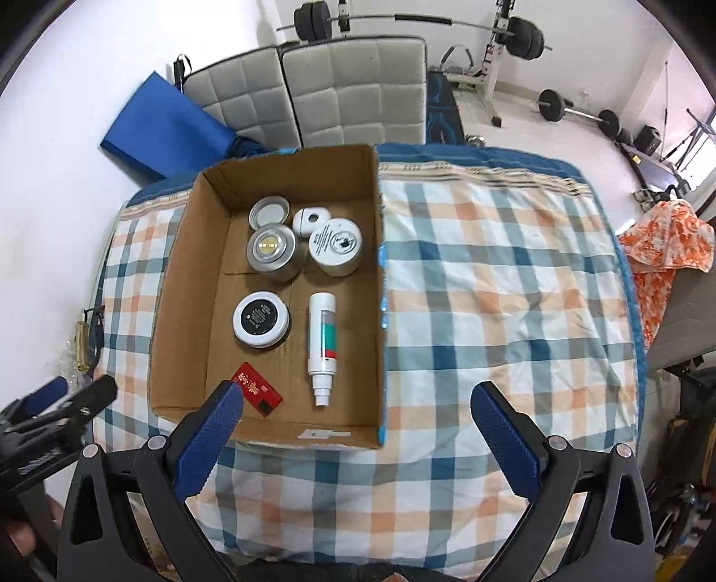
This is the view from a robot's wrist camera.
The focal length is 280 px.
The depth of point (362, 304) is 0.369 m.
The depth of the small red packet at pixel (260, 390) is 0.330 m.
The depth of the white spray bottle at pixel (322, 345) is 0.319 m.
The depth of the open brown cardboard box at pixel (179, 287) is 0.306 m.
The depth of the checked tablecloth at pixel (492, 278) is 0.363 m.
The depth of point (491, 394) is 0.096 m.
